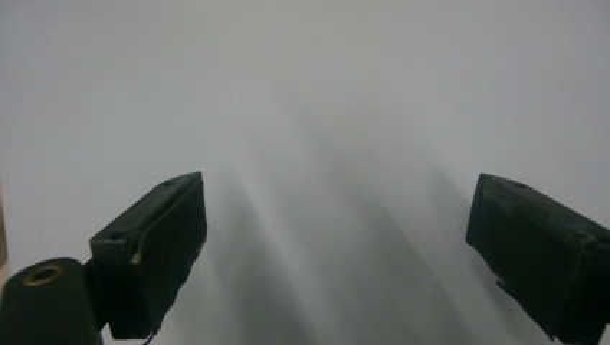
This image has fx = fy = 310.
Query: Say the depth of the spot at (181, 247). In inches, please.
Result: Around 3.0 inches.
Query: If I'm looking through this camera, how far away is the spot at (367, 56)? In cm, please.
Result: Around 16.8 centimetres.
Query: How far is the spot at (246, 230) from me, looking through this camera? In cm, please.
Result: Around 12.4 centimetres.
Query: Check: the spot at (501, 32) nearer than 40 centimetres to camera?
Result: Yes.
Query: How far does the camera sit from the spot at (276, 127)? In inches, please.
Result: Around 5.8 inches.
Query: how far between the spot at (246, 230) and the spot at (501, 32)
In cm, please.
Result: Around 17.8 centimetres.
